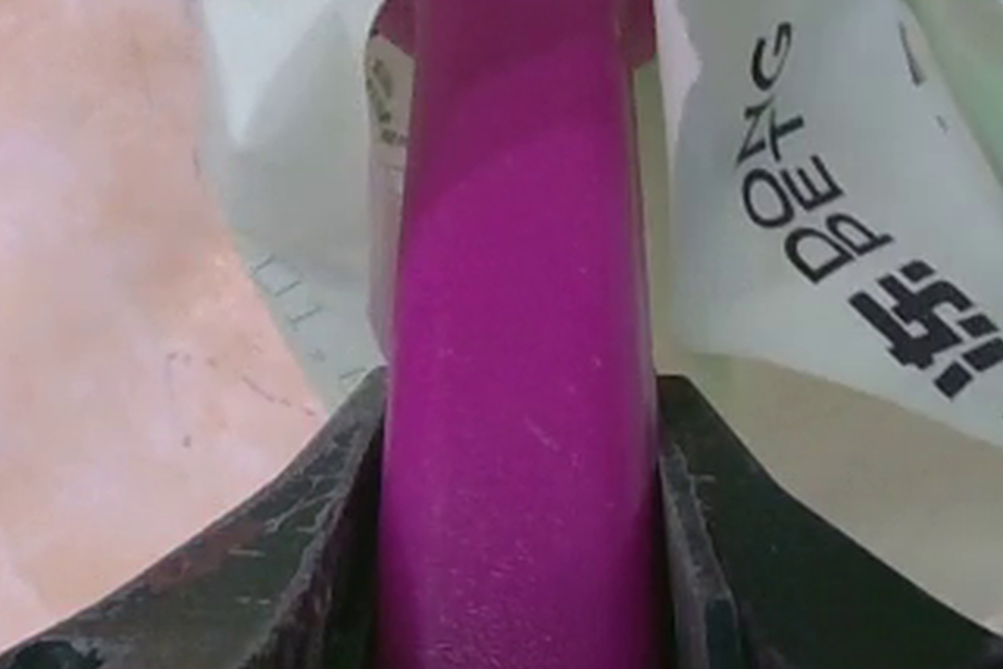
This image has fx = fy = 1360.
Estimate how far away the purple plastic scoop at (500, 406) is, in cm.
11.6
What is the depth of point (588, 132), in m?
0.133
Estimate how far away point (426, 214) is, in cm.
12.7
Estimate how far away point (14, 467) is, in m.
0.319
